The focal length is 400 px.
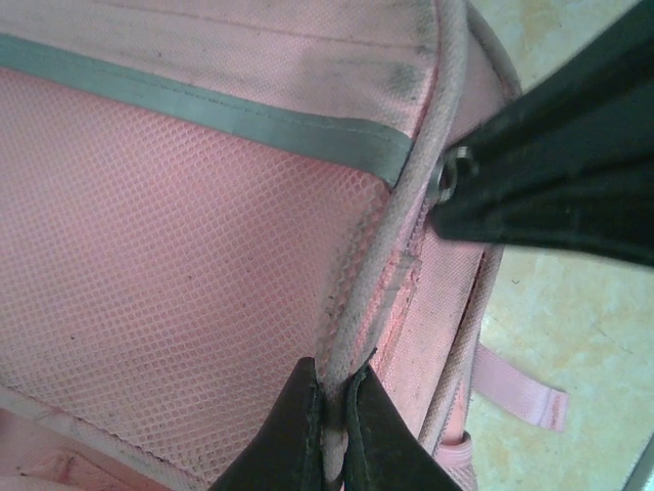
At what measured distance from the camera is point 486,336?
0.249m

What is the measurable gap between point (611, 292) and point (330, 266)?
261 millimetres

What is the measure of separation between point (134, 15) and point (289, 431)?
143 millimetres

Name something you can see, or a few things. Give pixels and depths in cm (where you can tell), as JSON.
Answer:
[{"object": "pink mesh panel", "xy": [154, 308]}, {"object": "pink webbing strap", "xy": [521, 389], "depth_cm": 24.6}, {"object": "grey band", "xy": [205, 107]}]

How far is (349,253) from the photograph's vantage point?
97 millimetres

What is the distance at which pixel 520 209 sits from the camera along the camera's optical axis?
8.6 centimetres

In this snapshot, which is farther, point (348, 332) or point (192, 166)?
point (192, 166)

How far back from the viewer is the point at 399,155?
9.4 cm

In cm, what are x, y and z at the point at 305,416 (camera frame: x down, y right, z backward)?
(2.8, -0.3, -6.5)

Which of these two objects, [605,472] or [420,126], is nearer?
[420,126]

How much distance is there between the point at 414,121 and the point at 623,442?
28.9cm

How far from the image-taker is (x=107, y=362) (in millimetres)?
114

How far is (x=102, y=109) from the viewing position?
0.425ft

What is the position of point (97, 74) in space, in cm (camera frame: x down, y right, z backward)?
(-5.7, -7.5, -13.2)

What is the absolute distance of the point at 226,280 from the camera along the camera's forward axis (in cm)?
11.2

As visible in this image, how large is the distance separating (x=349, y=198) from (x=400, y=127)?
2.1 centimetres

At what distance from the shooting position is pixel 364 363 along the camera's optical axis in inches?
3.23
